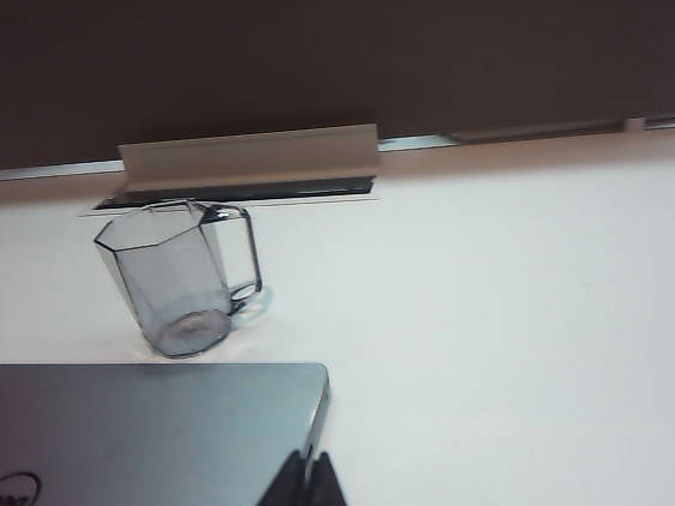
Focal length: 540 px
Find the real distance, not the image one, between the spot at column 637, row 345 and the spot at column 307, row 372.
22.0 centimetres
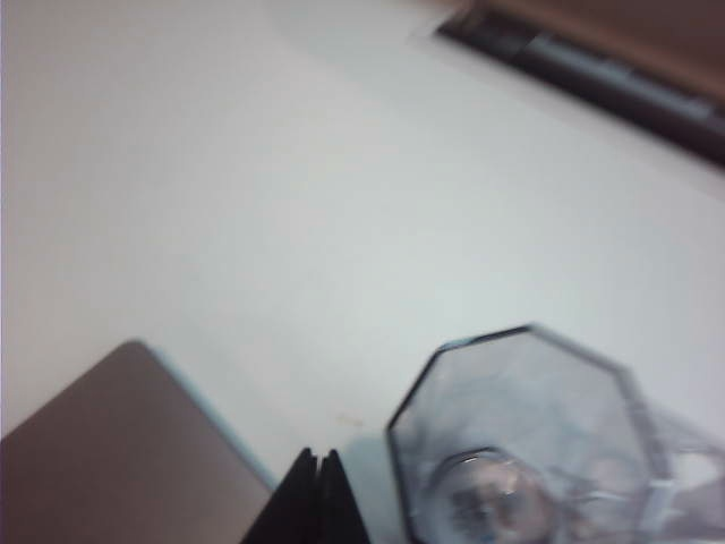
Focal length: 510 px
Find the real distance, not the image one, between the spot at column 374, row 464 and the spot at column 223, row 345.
10.7 centimetres
